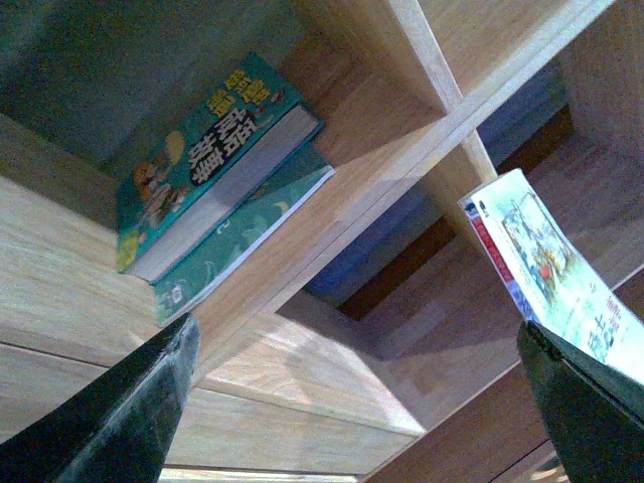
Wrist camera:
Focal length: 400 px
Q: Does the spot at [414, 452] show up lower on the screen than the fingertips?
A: yes
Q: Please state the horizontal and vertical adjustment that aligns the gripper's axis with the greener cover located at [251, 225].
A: left 76mm; down 106mm
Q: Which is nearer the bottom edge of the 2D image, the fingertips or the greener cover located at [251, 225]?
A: the fingertips
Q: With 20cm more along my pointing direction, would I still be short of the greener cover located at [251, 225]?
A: yes
